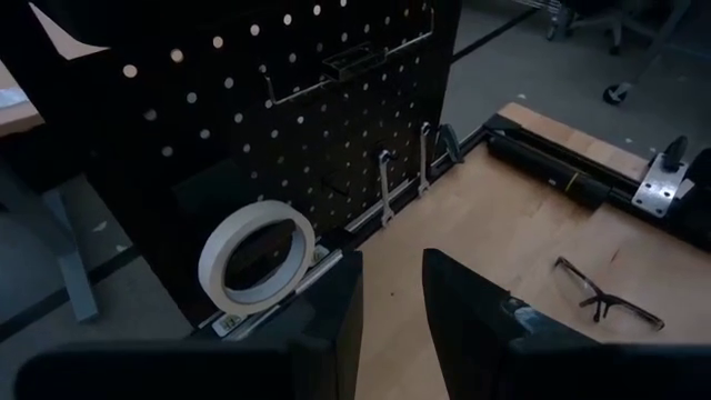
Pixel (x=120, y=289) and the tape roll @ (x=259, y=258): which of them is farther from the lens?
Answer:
pixel (x=120, y=289)
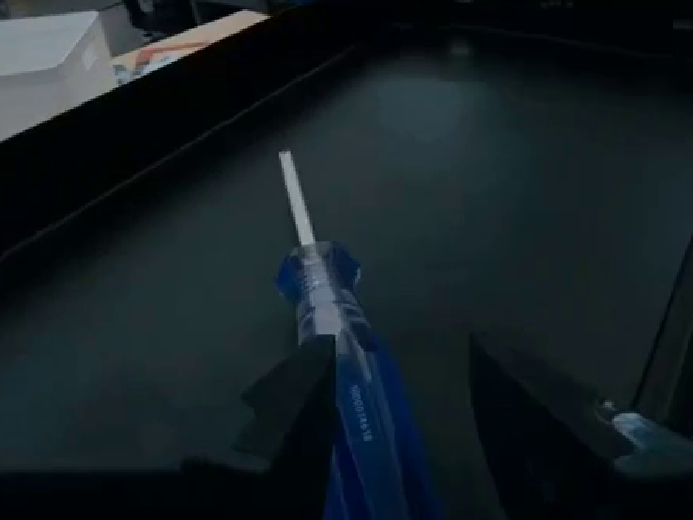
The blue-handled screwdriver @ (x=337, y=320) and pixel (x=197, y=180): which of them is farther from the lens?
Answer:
pixel (x=197, y=180)
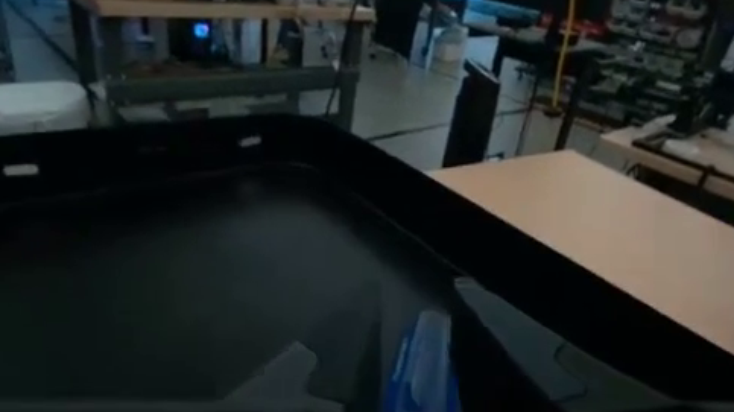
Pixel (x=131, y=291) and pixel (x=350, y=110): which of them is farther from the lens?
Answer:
pixel (x=350, y=110)
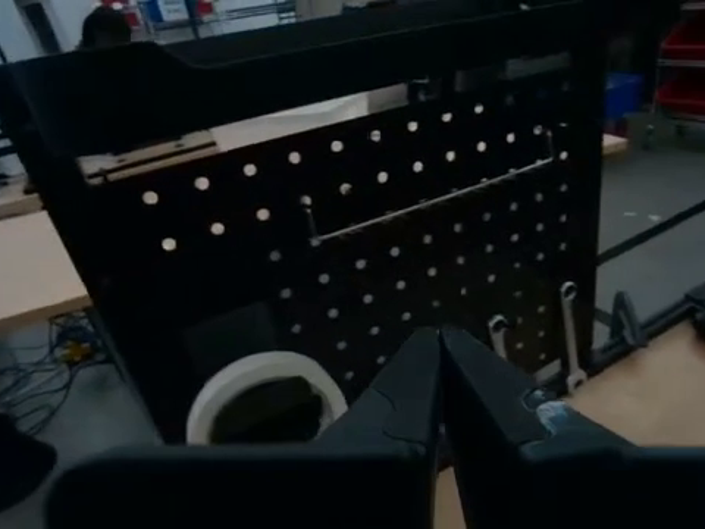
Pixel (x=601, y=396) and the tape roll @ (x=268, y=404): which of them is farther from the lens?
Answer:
pixel (x=601, y=396)
